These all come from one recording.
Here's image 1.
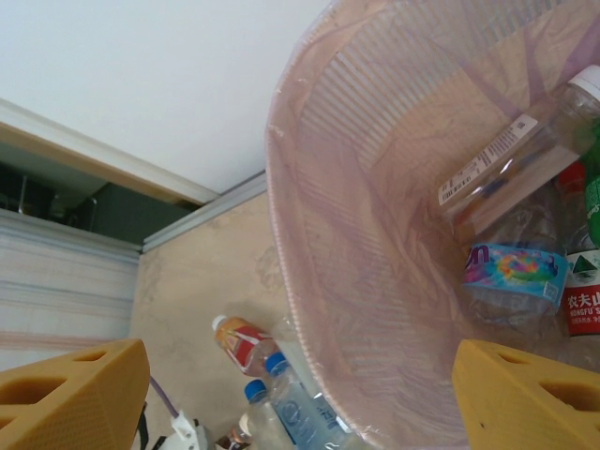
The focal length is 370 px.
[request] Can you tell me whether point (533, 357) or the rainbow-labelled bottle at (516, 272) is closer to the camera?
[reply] point (533, 357)
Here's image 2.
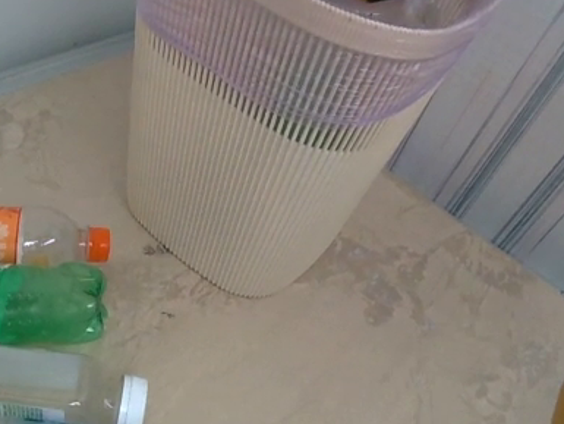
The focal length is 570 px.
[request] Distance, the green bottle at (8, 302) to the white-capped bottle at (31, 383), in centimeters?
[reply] 6.8 centimetres
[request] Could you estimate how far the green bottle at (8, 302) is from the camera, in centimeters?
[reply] 40.2 centimetres
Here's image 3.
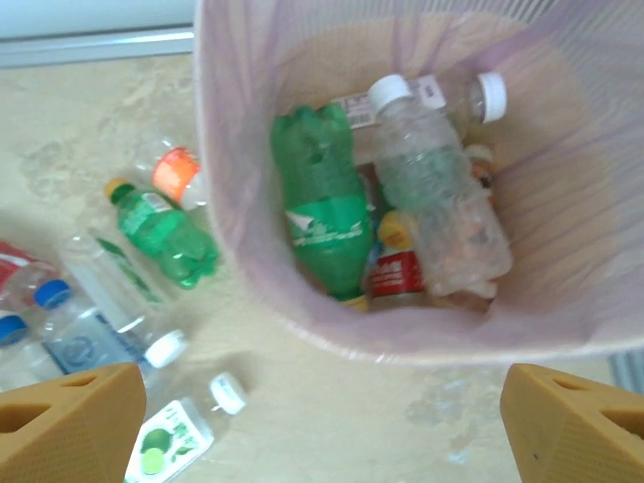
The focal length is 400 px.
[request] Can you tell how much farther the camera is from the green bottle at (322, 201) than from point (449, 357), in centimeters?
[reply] 14.8 centimetres
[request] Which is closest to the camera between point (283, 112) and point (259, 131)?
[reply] point (259, 131)
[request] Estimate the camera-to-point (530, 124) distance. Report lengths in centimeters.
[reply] 32.0 centimetres
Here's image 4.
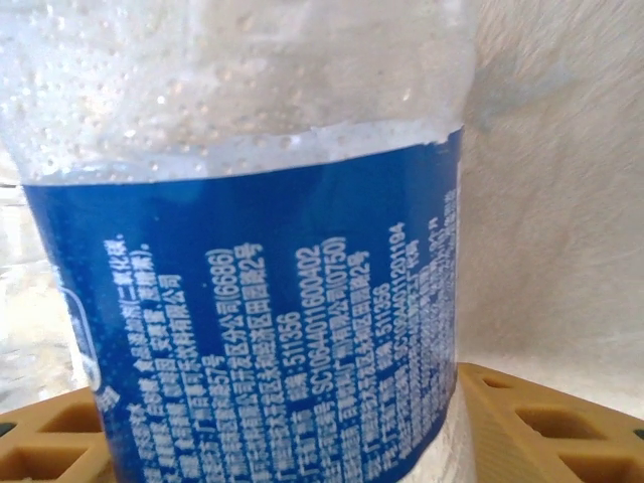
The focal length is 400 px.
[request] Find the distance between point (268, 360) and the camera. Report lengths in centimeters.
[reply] 5.0 centimetres
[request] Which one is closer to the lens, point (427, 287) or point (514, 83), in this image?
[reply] point (427, 287)
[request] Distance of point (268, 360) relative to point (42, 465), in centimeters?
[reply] 4.2 centimetres
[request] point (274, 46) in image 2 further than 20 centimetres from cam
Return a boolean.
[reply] true
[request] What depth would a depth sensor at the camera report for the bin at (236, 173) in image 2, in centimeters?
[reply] 43.3 centimetres
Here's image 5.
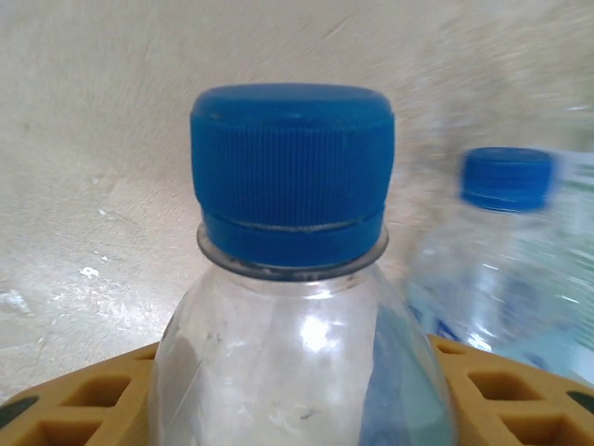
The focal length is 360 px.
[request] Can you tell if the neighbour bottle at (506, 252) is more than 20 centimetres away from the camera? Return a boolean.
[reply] false
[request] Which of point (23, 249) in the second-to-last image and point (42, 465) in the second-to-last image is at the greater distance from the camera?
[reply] point (23, 249) in the second-to-last image
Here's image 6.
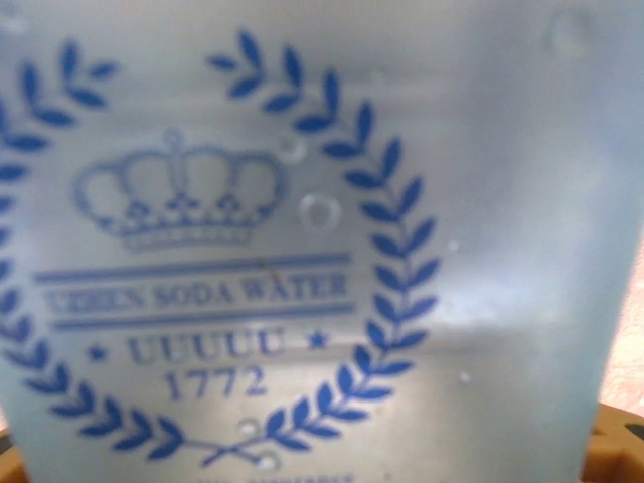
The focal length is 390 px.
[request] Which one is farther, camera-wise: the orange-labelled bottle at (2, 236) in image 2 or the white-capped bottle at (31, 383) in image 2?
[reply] the orange-labelled bottle
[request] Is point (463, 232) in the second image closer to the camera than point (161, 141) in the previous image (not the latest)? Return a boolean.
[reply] false
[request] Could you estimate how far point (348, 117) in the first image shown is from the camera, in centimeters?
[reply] 25.4 centimetres
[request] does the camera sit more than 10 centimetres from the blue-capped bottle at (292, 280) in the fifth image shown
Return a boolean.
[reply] false
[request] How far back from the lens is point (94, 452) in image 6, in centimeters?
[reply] 5.8 centimetres
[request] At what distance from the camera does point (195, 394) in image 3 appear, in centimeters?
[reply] 41.6 centimetres
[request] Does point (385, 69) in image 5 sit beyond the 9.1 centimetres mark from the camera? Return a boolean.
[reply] true
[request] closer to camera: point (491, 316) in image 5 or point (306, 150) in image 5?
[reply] point (306, 150) in image 5
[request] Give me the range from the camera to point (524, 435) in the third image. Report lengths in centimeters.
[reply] 8.4 centimetres
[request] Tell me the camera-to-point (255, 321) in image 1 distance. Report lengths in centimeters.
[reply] 61.7 centimetres
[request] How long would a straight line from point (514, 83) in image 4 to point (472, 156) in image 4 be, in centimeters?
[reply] 1.7 centimetres
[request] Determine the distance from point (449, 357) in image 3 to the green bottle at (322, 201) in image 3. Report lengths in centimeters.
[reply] 16.7 centimetres
